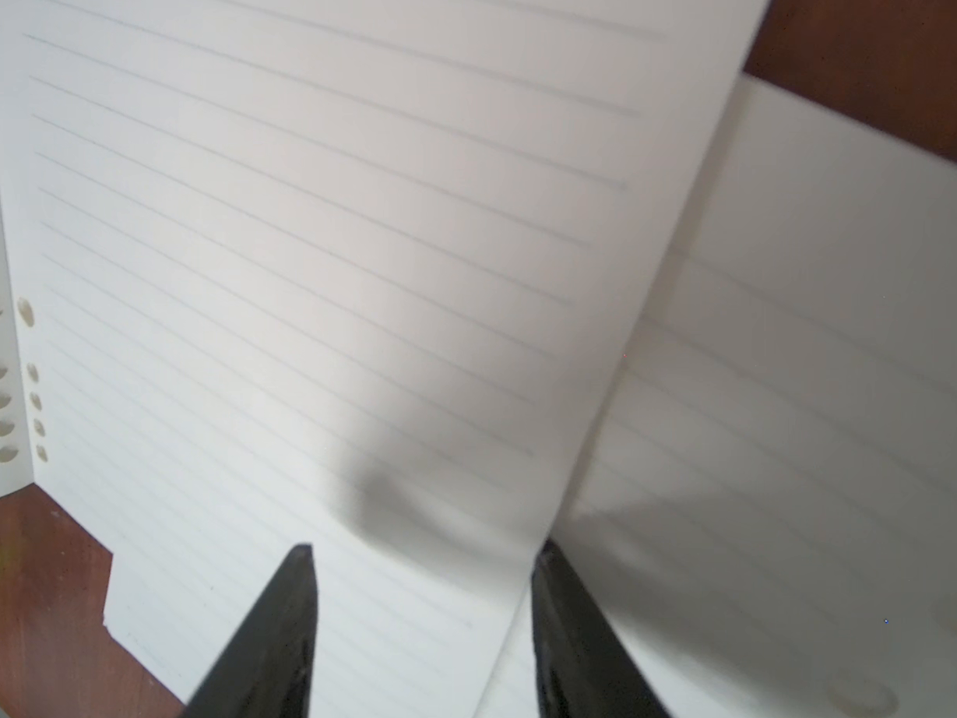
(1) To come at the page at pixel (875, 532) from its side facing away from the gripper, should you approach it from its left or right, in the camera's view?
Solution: right
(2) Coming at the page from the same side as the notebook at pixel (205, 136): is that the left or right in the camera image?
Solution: left
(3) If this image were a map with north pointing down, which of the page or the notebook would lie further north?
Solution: the page
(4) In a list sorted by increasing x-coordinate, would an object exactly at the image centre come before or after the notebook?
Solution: after
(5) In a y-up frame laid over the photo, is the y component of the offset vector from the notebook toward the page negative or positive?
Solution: negative
